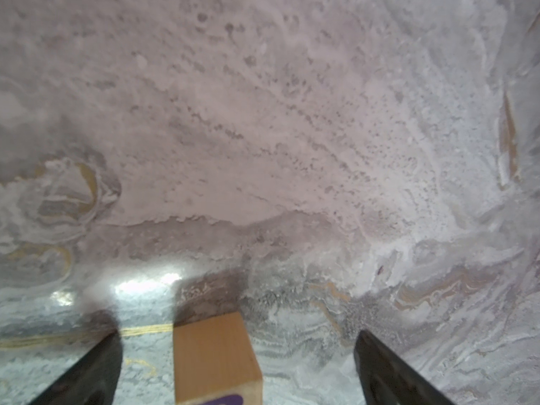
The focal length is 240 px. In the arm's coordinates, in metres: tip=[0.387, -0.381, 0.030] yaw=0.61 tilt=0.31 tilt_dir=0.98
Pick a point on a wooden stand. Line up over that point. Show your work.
Wooden stand: at (218, 378)
Going straight down, the gripper lands at: (239, 343)
Gap right in the image ≈ -0.011 m
Gap up in the image ≈ 0.000 m
Image right, in the arm's axes = (cos(yaw), sin(yaw)) = (cos(0.61), sin(0.61)) = (0.820, 0.573)
Image up, in the arm's axes = (-sin(yaw), cos(yaw)) = (-0.573, 0.820)
Move = gap right * image right + gap up * image up = -0.011 * (0.820, 0.573) + 0.000 * (-0.573, 0.820) = (-0.009, -0.006) m
Target = tip + move = (0.387, -0.381) + (-0.009, -0.006) = (0.378, -0.387) m
Length of the move = sqrt((-0.009)^2 + (-0.006)^2) = 0.011 m
Lined up already (within 0.02 m)? 0.011 < 0.02, so yes
